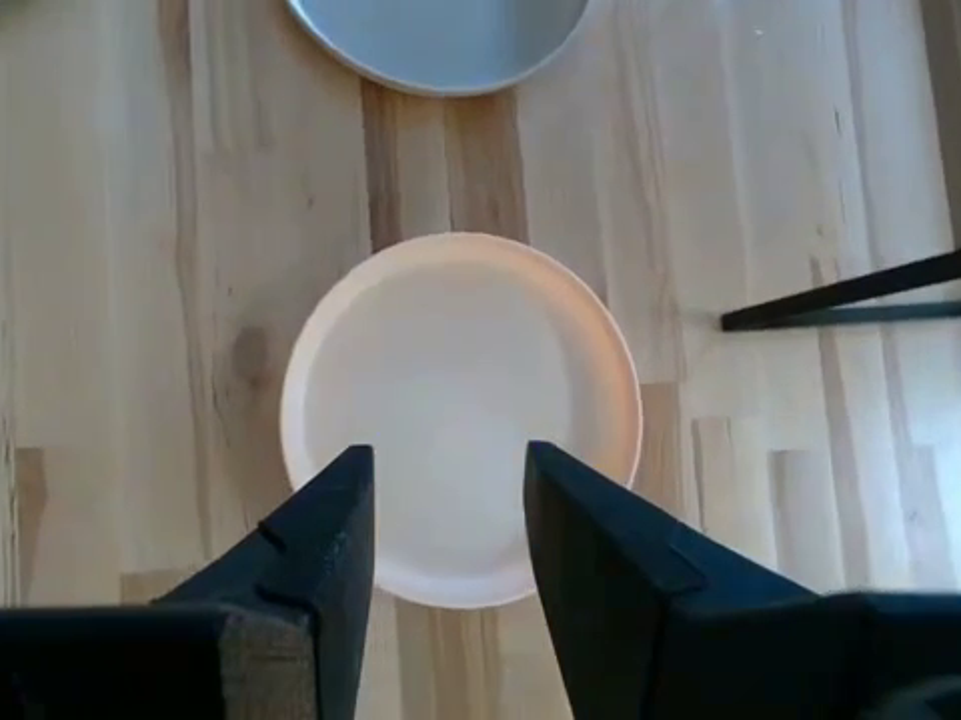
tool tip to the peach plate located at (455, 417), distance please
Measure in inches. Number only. 9.2
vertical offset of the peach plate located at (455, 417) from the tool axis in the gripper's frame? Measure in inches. down by 3.6
